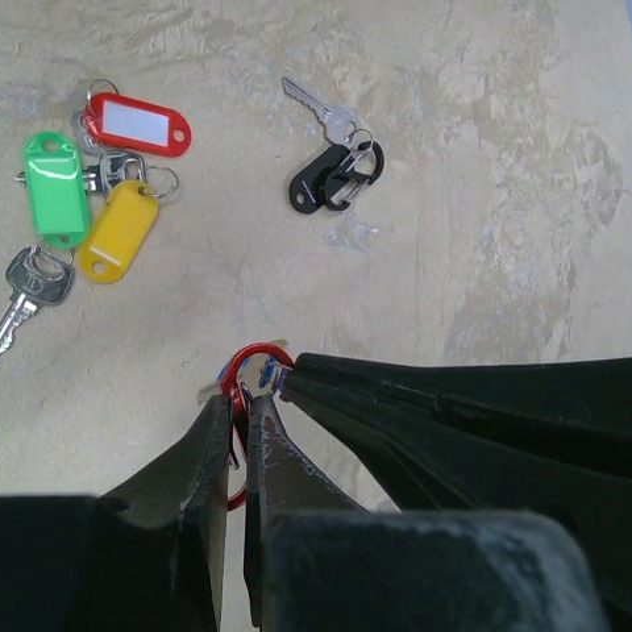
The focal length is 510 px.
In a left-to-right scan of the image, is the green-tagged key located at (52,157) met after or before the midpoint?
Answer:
Before.
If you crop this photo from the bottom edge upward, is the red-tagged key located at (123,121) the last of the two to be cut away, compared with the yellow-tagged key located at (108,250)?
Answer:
Yes.
